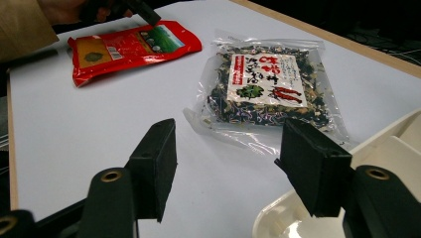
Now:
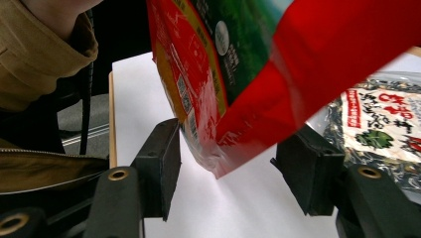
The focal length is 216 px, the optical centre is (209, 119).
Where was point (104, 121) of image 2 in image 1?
hidden
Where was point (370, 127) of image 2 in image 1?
[249, 83]
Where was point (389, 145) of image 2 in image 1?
[260, 94]
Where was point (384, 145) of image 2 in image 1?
[257, 95]
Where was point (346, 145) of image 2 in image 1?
[227, 98]
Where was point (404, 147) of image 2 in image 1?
[270, 95]
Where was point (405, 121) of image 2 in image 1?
[274, 76]
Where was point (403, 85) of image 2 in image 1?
[278, 49]
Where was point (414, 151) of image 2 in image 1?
[276, 97]
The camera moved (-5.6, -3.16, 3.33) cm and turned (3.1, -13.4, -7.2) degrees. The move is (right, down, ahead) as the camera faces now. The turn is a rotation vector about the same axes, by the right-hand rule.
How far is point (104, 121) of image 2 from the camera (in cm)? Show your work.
In image 1: hidden, so can't triangulate
Estimated depth ≈ 142.3 cm
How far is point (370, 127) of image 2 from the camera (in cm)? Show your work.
In image 1: (249, 83)
Lens distortion: small
With the camera's turn undone = (249, 83) rotated by (-3.1, 13.4, 7.2) degrees = (308, 102)
Shift in x = 308 − 370 = -62 px
Pixels from centre = 308 − 209 = 99 px
Depth = (focal length × move right − pixels from centre × move ahead) ÷ shift = (216 × (-5.6) − 99 × 3.33) ÷ (-62) = (-1209.6 − 329.67) ÷ (-62) = -1539.27 ÷ (-62) = 24.8 cm
